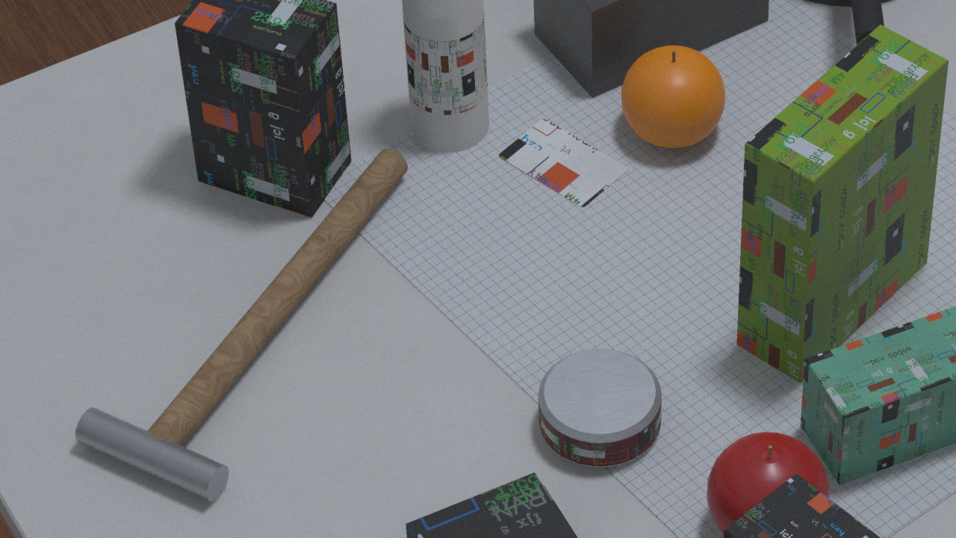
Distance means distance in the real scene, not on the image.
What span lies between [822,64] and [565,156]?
224mm

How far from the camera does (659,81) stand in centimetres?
221.6

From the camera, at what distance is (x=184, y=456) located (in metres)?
2.040

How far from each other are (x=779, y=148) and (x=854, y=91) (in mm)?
75

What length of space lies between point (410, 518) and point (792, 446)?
266 millimetres

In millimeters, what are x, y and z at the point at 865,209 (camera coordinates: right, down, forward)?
(265, -41, 2039)

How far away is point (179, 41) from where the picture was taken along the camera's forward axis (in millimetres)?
2154

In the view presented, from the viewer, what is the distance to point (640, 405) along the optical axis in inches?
80.52

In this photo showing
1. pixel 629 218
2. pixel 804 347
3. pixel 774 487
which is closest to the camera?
pixel 774 487

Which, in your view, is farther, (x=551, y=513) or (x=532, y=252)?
(x=532, y=252)

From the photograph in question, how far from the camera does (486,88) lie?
7.394ft

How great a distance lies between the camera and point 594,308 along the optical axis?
2155 millimetres

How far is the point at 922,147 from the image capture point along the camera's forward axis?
2.064 metres

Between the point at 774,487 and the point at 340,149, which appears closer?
the point at 774,487

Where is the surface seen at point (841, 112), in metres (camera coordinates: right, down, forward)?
(0.243, -0.105, 1.995)

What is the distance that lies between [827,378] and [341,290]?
38.1 cm

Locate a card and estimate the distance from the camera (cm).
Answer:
[563,163], 225.7 cm

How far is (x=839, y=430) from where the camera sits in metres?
2.001
